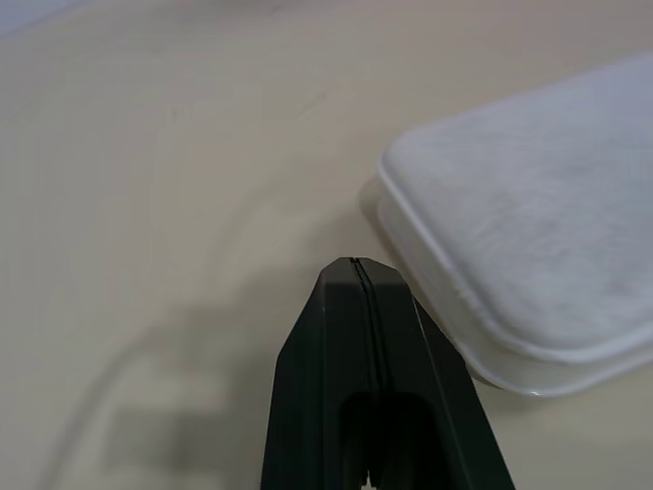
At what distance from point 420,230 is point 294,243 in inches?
2.16

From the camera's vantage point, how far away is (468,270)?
0.325 feet

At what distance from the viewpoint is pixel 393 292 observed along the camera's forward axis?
74 mm

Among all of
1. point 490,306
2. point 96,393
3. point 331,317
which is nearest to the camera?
point 331,317

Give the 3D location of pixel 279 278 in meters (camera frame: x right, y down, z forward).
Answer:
(-0.017, 0.012, 0.147)

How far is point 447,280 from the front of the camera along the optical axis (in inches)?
4.09

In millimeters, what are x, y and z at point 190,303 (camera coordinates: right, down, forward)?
(-50, 21, 148)

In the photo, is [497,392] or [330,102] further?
[330,102]

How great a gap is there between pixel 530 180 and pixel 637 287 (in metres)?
0.04

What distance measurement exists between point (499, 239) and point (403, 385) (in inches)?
2.31

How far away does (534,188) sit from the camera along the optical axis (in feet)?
0.37

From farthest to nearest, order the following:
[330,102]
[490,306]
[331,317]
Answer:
[330,102] > [490,306] > [331,317]

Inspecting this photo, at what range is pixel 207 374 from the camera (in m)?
0.13

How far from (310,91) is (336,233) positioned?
0.370 feet

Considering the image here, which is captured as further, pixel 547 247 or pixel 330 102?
pixel 330 102

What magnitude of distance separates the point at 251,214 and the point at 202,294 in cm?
4.0

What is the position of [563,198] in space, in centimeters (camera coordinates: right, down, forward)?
(6.5, -1.3, 10.9)

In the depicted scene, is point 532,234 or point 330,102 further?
point 330,102

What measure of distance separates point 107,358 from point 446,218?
0.12 meters

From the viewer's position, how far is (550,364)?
92 mm

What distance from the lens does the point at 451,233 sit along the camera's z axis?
4.24 inches

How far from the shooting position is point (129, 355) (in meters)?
0.14

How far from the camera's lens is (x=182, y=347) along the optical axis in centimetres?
13.7
